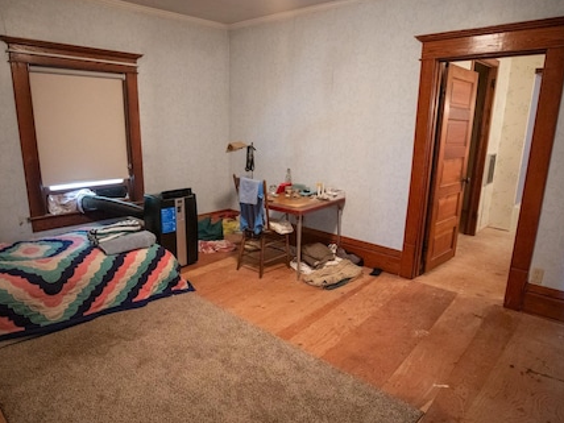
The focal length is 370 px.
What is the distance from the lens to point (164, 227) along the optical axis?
11.7 feet

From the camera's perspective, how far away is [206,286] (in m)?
3.39

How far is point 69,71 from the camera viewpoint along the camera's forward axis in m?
3.52

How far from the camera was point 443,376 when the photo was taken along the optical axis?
2290 millimetres

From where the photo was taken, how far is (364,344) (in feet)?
8.46

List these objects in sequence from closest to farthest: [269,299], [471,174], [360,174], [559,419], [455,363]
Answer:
[559,419]
[455,363]
[269,299]
[360,174]
[471,174]

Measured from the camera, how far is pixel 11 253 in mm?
2907

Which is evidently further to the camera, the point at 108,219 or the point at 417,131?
the point at 108,219

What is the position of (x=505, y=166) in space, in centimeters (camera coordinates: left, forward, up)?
(-302, 523, 60)

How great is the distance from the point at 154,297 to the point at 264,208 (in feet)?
4.15

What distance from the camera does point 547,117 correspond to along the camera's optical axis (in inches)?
110

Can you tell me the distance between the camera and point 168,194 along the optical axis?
3.59 m

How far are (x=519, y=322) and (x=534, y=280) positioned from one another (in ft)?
1.18

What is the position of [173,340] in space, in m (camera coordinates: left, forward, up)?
(0.75, 2.50, -0.89)

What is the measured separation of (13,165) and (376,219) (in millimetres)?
3496

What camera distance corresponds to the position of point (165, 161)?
14.7 feet

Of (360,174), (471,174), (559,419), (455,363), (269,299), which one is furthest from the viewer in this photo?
(471,174)

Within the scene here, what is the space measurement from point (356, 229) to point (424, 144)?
3.63 feet

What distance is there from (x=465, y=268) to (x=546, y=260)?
1.06 meters

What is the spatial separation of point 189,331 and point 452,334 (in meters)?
1.91

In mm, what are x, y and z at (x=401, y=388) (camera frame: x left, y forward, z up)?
(-684, 2172, -1022)

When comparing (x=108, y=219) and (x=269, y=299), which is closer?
(x=269, y=299)

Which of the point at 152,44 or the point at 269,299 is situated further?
the point at 152,44
